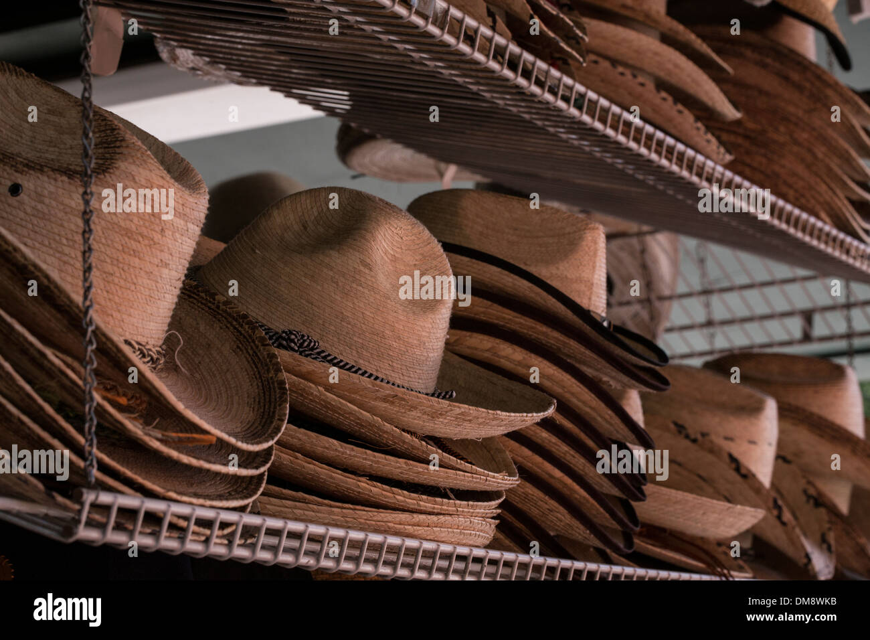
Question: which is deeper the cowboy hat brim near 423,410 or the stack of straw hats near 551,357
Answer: stack of straw hats

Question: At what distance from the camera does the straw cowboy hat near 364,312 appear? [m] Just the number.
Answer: 1.34

